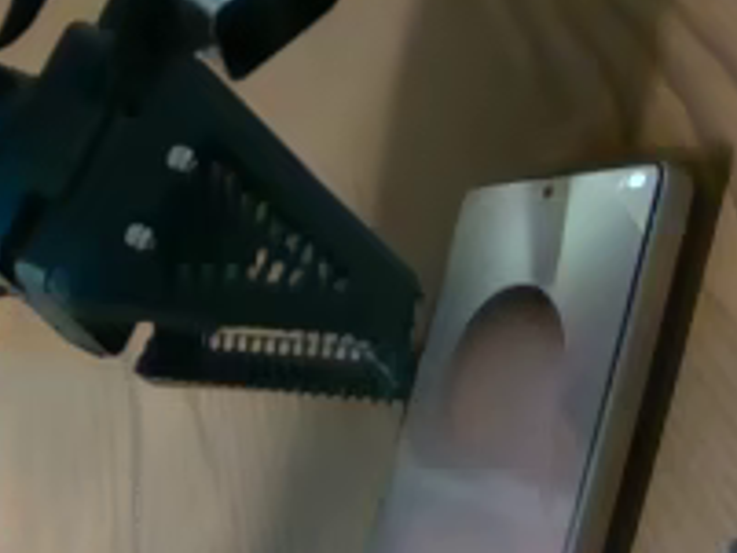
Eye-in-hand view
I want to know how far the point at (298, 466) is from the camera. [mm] I'd say 380 mm.
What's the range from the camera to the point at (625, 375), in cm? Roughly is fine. The point at (625, 375) sits about 26 cm away.
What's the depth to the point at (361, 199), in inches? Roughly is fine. Estimated at 16 in.
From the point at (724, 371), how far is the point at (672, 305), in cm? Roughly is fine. Close to 2 cm.
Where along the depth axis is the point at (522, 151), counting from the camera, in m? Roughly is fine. Approximately 0.33 m.
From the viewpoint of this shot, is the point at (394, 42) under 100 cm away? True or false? True
